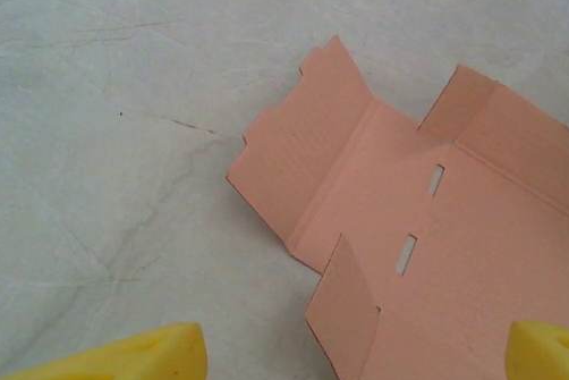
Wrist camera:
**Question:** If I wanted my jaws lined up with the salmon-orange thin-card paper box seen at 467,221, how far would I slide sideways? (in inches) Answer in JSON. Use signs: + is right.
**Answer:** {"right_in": 2.2}

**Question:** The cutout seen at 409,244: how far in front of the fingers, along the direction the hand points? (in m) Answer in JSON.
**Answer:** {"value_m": 0.095}

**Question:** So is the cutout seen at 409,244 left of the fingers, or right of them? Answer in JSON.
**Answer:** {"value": "right"}

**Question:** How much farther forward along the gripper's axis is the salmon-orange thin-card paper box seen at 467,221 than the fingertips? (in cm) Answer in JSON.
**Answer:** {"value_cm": 11.3}

